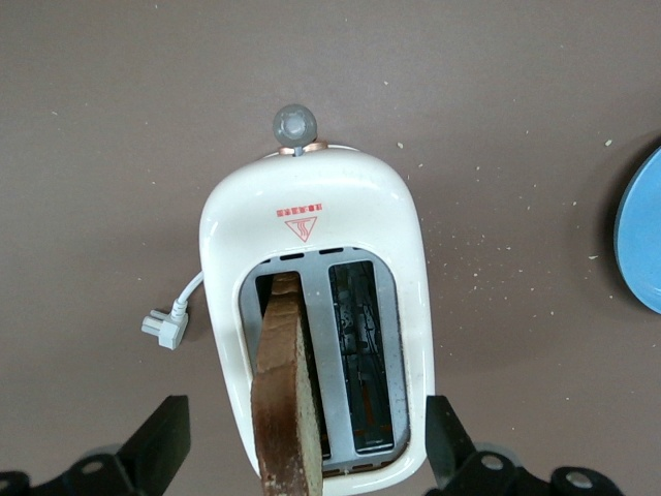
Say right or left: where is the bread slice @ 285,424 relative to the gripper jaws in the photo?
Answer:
Left
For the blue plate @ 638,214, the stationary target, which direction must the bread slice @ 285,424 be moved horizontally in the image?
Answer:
Right
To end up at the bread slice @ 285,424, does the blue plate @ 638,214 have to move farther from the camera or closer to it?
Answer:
Closer
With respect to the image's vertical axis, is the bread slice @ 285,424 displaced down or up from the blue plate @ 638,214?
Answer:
Down
